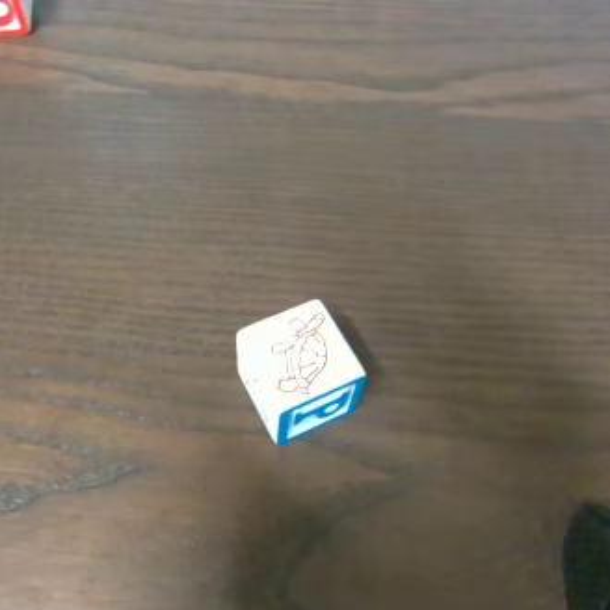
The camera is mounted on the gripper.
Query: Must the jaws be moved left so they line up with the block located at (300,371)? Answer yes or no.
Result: No
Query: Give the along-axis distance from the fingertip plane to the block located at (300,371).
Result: Around 3.4 inches
